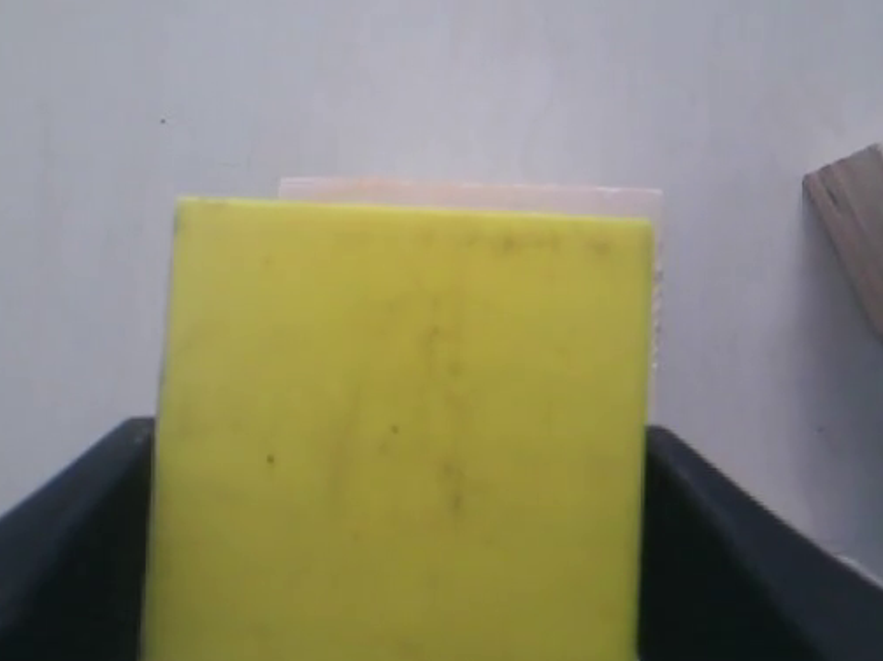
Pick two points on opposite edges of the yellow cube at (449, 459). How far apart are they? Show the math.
Actual size ≈ 5.4 cm
Edges: (156, 446), (640, 469)
Size in pixels = √((640 - 156)² + (469 - 446)²) = 485 px
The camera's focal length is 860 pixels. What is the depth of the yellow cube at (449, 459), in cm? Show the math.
Distance = focal length × actual size / size in pixels = 860 × 5.4 / 485 = 9.6 cm
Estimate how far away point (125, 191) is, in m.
0.271
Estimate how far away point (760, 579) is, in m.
0.078
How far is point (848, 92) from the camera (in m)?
0.246
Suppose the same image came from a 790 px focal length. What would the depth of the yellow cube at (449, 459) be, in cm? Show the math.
Distance = focal length × actual size / size in pixels = 790 × 5.4 / 485 = 8.8 cm
